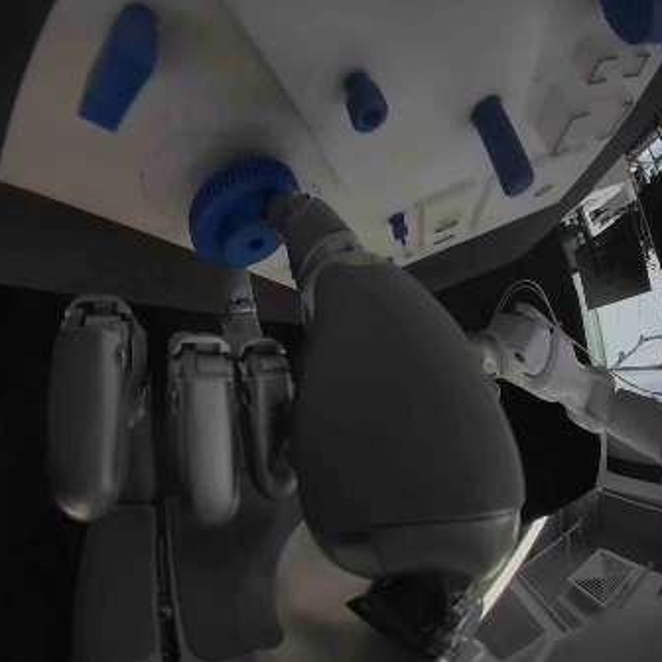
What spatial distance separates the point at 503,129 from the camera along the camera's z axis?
9.4cm

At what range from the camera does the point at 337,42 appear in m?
0.062

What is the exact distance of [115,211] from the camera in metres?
0.105

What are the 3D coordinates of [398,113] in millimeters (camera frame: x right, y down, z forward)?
(31, -73, 96)

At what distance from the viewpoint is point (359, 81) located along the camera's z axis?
0.073 m

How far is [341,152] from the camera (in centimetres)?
11.2

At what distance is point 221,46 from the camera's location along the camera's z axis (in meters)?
0.062

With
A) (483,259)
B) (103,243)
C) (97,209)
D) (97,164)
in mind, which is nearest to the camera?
(97,164)

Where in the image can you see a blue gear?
(243, 213)

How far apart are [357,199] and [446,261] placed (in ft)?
1.064

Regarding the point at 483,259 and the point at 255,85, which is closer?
the point at 255,85

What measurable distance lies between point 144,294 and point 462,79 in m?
0.280

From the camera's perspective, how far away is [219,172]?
0.369 feet

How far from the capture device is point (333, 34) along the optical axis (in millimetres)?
59

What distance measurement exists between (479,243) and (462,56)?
0.378 m

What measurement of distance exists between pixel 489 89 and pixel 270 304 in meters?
0.329

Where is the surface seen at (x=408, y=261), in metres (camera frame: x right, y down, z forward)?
(0.111, -0.077, 0.361)

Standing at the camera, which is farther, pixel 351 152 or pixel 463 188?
pixel 463 188
